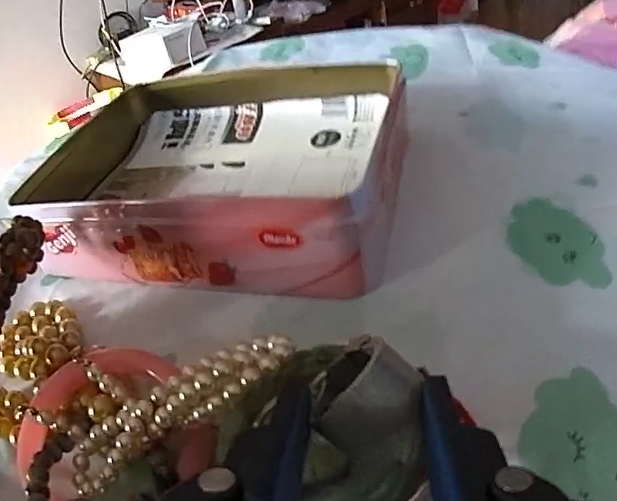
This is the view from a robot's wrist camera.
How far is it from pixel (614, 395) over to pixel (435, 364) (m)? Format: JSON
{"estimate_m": 0.067}

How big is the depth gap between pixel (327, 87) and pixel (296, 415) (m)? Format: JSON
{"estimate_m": 0.196}

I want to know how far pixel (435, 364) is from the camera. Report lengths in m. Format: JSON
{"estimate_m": 0.162}

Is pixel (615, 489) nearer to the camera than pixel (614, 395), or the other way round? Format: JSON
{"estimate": "pixel (615, 489)"}

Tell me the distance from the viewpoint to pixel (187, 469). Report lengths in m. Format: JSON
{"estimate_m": 0.135}

